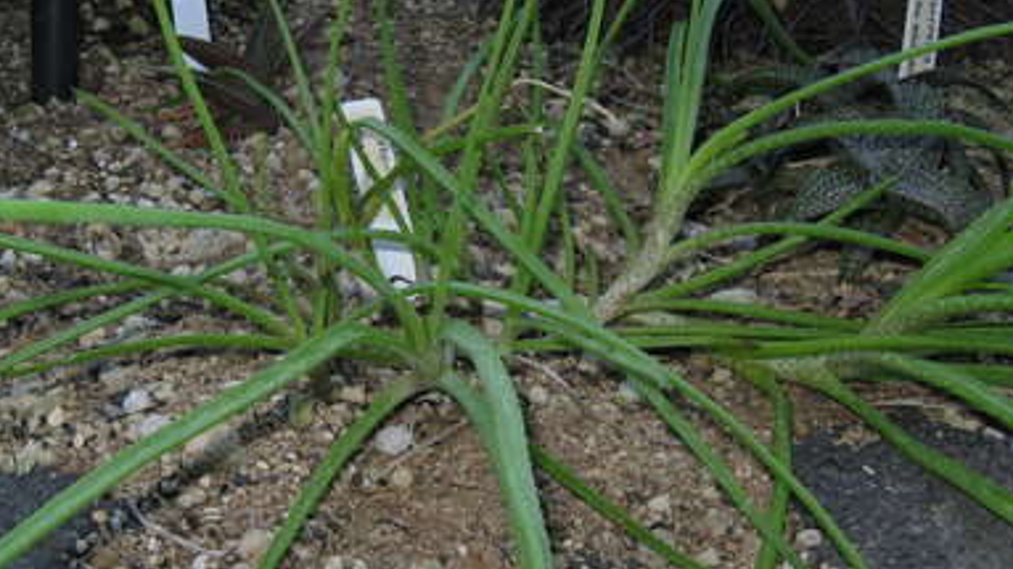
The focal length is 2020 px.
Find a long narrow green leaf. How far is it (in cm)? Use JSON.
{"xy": [670, 551], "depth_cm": 91.3}
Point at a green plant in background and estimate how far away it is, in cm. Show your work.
Location: (871, 157)
Opposite edges: (712, 96), (1006, 181)
Span in the image = √((1006 − 712)² + (181 − 96)²) = 306 px
Real span ≈ 18.1 cm
Distance = focal length × real span / span in the image = 2020 × 18.1 / 306 = 119.5 cm
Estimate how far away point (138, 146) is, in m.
1.318
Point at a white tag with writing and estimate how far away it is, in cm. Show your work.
Location: (363, 181)
Opposite edges: (361, 99), (403, 284)
Span in the image = √((403 − 361)² + (284 − 99)²) = 190 px
Real span ≈ 10.4 cm
Distance = focal length × real span / span in the image = 2020 × 10.4 / 190 = 110.6 cm
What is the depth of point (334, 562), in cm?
94.2
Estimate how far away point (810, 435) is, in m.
1.053
